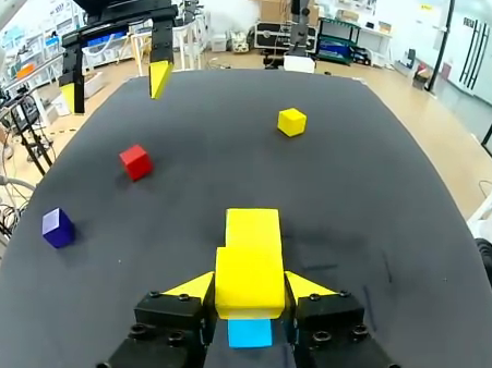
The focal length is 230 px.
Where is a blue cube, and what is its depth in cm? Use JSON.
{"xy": [247, 332], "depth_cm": 13.7}
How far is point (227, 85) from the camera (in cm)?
46.5
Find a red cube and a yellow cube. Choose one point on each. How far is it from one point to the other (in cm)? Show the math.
Red cube: at (135, 158), depth ≈ 25.4 cm
Yellow cube: at (290, 120), depth ≈ 32.5 cm
Offset in the image plane ≈ 20.8 cm
Depth offset = 32.5 − 25.4 = 7.1 cm
Straight-line distance = √(offset in the image plane² + depth offset²) = √(20.8² + 7.1²) = 22.0 cm
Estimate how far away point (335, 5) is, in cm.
290.8
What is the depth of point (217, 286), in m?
0.092
